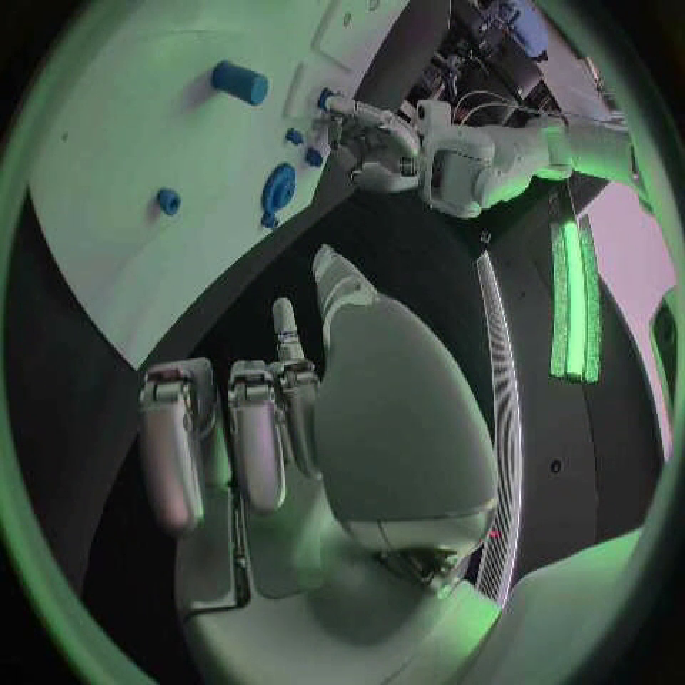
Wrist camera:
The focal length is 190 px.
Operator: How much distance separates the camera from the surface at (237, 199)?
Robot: 17.5 cm
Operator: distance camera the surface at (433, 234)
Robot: 161.3 cm
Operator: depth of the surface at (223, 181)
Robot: 14.0 cm
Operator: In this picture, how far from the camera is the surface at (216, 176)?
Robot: 12.7 cm
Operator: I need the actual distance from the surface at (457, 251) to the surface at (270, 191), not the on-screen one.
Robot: 222.1 cm
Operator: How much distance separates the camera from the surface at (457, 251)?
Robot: 179.7 cm
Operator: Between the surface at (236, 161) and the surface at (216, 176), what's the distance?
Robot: 2.5 cm
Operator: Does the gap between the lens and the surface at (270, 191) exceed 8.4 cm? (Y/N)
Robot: Y
